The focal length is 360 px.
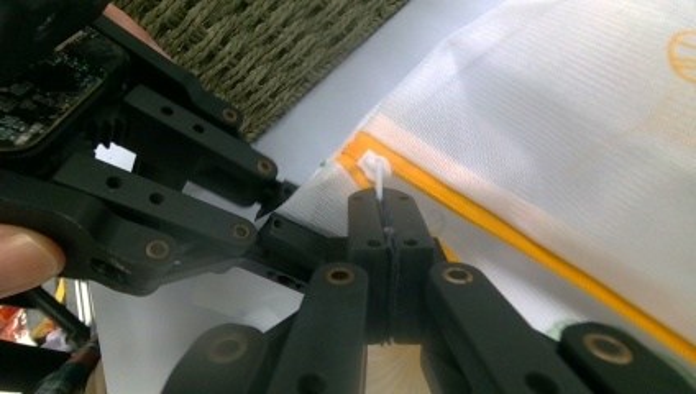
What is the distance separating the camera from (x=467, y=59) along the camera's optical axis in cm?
9.3

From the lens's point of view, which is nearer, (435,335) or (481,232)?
(435,335)

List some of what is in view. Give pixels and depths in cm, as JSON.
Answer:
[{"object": "orange zipper", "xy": [526, 238], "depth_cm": 9.9}]

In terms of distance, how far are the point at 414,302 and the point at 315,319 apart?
3.0cm

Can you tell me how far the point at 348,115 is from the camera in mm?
199

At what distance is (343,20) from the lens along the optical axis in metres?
0.196

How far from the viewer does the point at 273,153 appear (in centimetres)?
21.4

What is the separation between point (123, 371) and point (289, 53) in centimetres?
20.4

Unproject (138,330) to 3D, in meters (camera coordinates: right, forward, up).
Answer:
(-0.124, 0.210, -0.080)

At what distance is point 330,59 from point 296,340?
185 mm

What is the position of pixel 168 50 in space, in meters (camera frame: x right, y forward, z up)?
(-0.082, 0.163, 0.067)

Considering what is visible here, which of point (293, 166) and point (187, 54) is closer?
point (187, 54)

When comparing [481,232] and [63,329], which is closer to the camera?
[481,232]

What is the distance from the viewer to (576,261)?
97 millimetres

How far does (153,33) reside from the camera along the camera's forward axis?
15.5 centimetres

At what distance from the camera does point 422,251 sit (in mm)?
75

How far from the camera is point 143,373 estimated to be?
198 millimetres

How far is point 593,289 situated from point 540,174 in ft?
0.115
